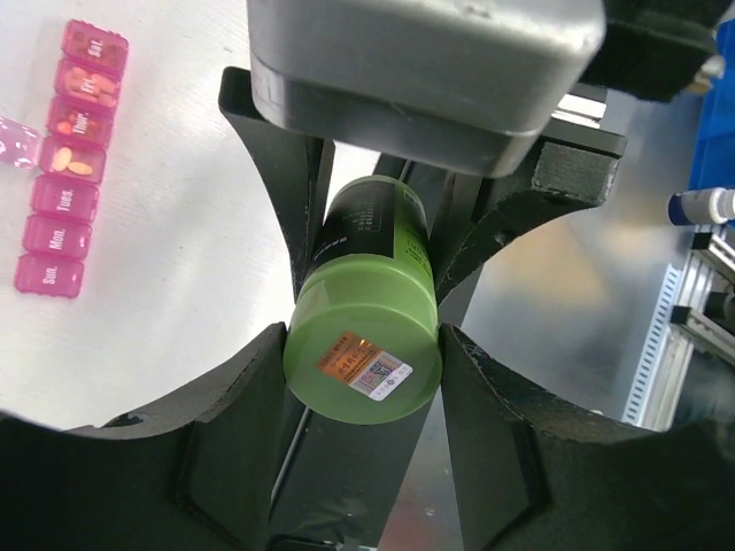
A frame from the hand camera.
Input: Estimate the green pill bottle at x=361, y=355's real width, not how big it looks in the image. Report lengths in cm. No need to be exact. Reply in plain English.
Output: Looks like 5 centimetres.
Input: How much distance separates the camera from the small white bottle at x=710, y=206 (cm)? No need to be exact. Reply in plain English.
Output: 61 centimetres, roughly.
